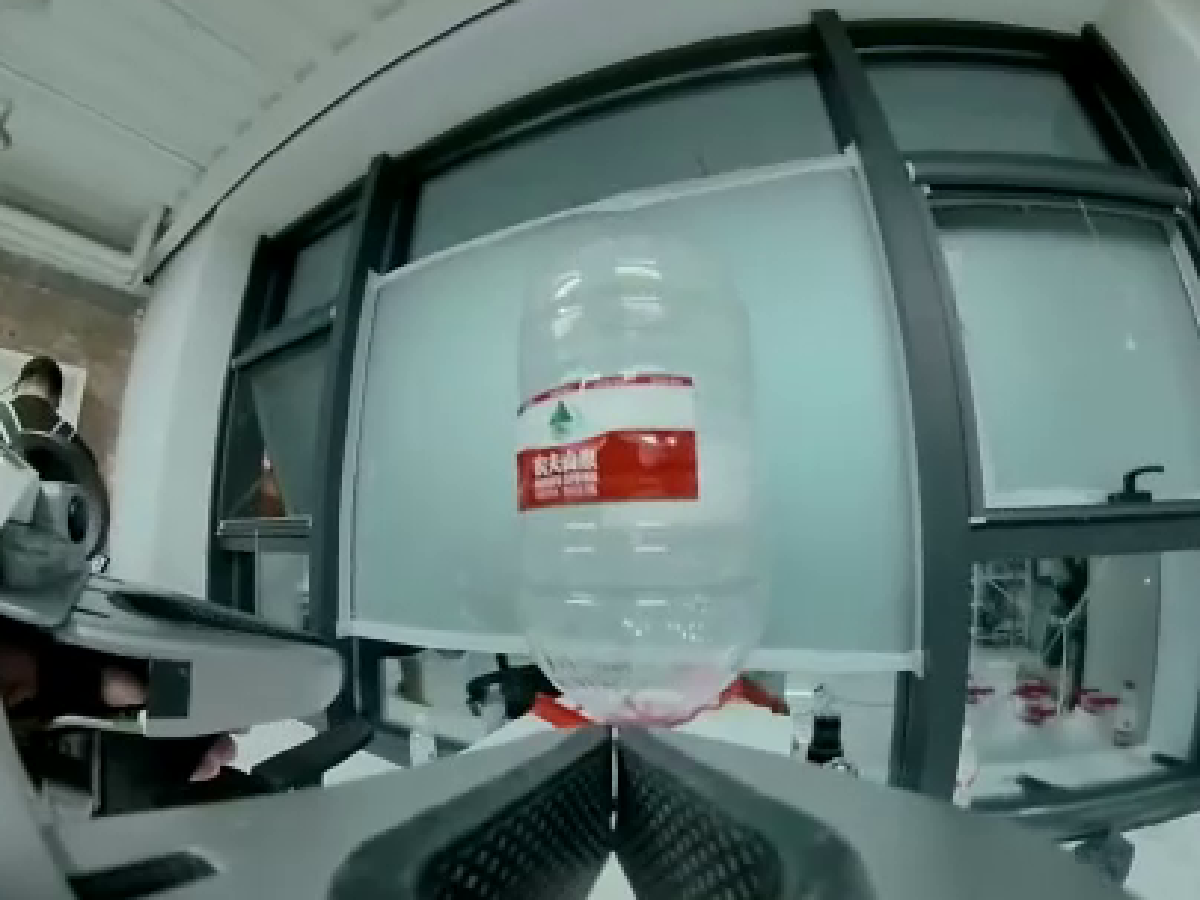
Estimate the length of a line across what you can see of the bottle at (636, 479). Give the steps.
Actual size: about 19.8 cm
Opposite edges: (518, 479), (752, 479)
Size in pixels = 752 - 518 = 234 px
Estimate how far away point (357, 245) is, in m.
1.319
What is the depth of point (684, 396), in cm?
34.2
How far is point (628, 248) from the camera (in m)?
0.365
